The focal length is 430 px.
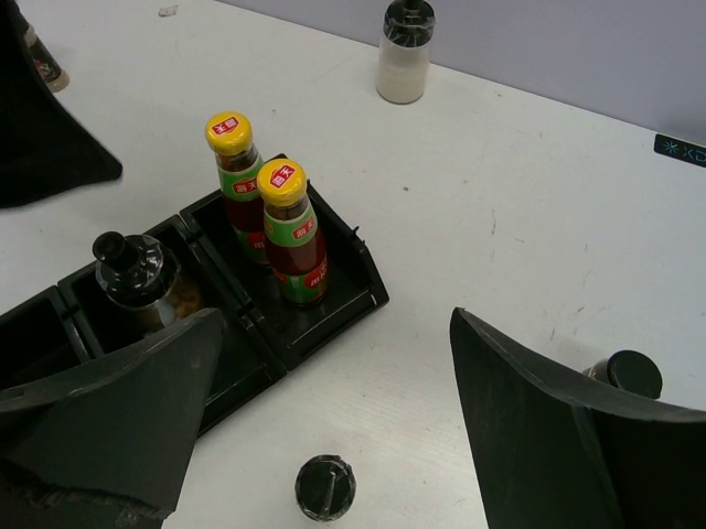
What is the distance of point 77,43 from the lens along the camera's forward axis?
0.617 meters

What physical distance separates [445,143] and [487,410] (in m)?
0.488

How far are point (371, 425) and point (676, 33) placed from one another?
20.72 inches

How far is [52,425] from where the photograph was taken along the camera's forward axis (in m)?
0.067

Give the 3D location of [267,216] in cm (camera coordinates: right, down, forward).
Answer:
(-6.3, -4.0, 31.7)

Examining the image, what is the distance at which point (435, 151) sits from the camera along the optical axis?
0.543m

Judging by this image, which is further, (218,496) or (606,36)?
(606,36)

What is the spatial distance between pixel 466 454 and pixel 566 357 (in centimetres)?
14.4

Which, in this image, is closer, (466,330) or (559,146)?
(466,330)

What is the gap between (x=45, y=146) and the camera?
210mm

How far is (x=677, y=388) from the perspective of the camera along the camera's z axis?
0.422 m

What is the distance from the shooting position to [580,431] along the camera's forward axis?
0.066 m

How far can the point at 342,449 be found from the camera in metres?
0.396

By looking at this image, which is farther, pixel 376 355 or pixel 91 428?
pixel 376 355

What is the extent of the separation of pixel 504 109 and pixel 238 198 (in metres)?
0.401

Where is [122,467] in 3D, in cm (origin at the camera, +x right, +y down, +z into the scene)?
(-4.7, 4.0, 8.7)

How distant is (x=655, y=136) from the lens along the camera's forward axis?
56.0 centimetres

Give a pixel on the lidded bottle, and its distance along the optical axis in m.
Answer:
[324, 486], 0.288 m
